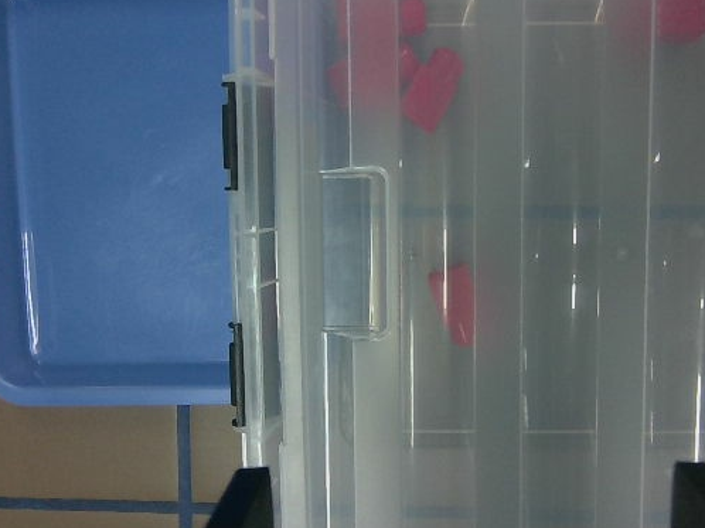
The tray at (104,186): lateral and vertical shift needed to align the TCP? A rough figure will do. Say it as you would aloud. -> Left by twenty-five centimetres and up by six centimetres.
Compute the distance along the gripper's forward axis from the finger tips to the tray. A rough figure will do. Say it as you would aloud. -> Thirty-four centimetres.
